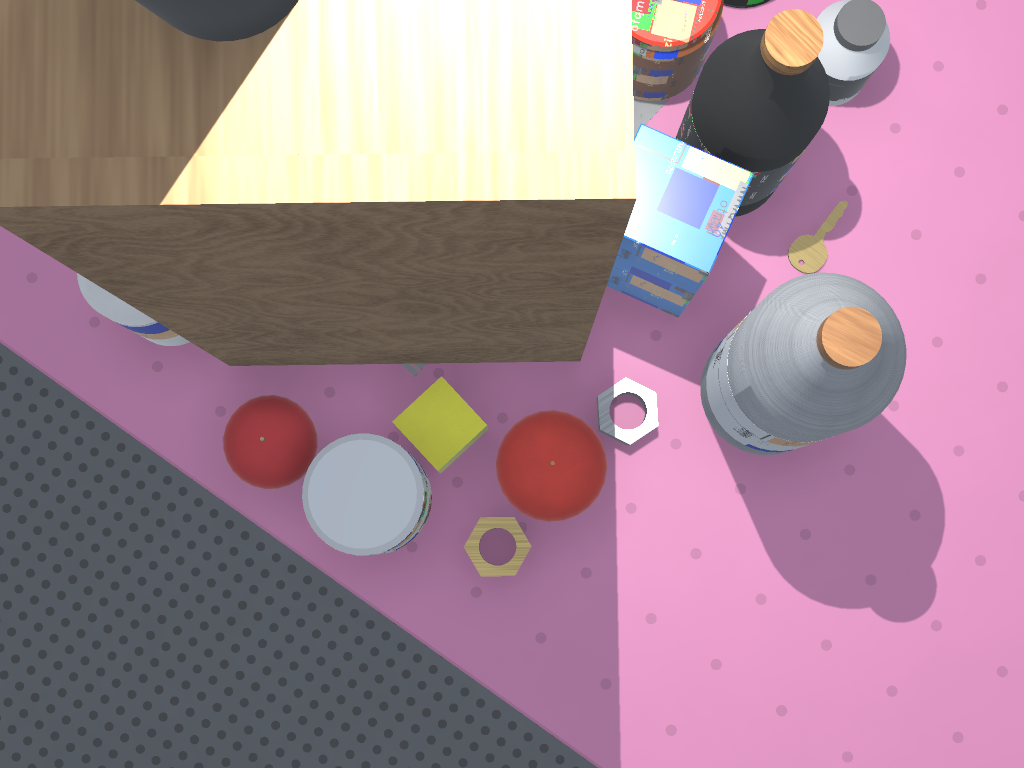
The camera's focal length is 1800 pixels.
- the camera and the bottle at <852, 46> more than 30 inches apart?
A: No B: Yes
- B: Yes
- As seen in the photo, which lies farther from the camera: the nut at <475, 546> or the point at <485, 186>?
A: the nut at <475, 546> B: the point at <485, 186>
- A: the nut at <475, 546>
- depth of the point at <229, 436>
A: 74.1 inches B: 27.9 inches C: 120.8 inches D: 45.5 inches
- D: 45.5 inches
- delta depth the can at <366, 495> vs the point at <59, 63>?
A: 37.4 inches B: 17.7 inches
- B: 17.7 inches
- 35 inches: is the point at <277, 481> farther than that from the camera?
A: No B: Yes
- B: Yes
